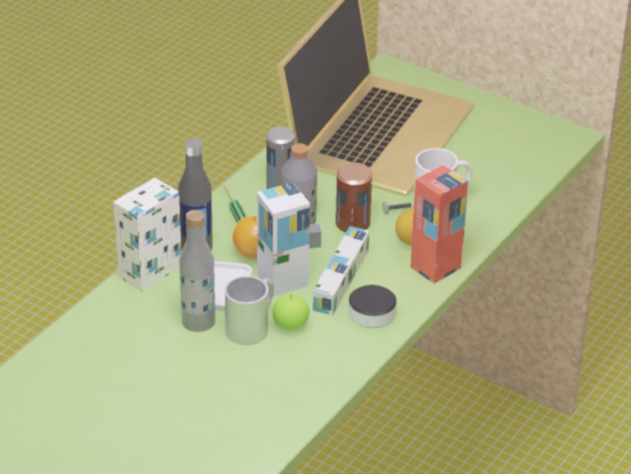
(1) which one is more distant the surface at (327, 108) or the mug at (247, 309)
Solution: surface at (327, 108)
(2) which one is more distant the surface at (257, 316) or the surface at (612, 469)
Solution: surface at (612, 469)
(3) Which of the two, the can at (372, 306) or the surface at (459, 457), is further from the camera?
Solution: surface at (459, 457)
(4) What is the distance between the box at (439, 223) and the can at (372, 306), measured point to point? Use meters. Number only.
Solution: 0.19
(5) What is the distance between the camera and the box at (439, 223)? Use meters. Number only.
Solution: 3.21
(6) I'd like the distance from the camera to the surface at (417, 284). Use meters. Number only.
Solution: 3.29
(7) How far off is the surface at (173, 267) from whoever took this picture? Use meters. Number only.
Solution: 3.30
